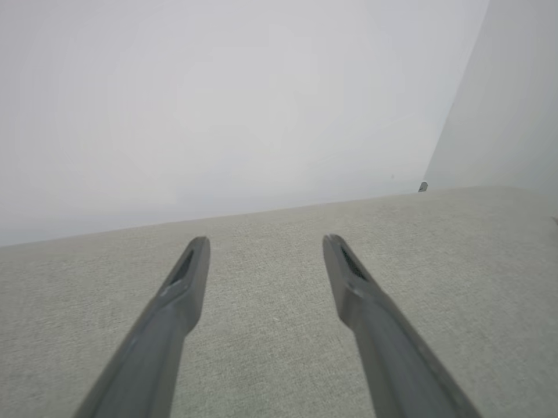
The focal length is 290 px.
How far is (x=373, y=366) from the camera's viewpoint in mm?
67

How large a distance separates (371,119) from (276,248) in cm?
40.6

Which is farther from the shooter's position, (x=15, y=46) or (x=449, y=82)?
(x=449, y=82)

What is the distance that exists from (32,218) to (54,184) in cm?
7.7

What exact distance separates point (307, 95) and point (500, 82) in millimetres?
618

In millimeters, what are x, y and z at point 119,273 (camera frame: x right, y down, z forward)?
(-158, 64, 276)

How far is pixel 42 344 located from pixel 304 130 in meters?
0.489

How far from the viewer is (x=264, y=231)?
13.92 inches

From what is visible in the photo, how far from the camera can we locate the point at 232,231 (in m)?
0.351

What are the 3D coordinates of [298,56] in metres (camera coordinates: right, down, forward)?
(0.032, -0.255, 0.471)

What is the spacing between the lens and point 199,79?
43.7 cm

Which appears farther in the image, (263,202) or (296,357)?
(263,202)

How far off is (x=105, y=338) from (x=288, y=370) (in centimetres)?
14.2

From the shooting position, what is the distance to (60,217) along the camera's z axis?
1.541 feet

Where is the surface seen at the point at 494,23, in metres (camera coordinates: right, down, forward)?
(0.514, -0.442, 0.661)

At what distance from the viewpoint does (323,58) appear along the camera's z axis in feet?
1.606

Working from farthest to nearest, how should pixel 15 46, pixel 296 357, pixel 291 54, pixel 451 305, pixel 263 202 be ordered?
pixel 263 202
pixel 291 54
pixel 15 46
pixel 451 305
pixel 296 357

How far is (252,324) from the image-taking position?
0.235 meters

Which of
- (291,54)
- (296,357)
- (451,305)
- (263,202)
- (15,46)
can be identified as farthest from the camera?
(263,202)

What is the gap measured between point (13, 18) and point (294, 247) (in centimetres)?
44.3

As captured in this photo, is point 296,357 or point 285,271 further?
point 285,271

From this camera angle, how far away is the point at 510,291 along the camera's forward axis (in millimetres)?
291

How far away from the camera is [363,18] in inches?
18.57
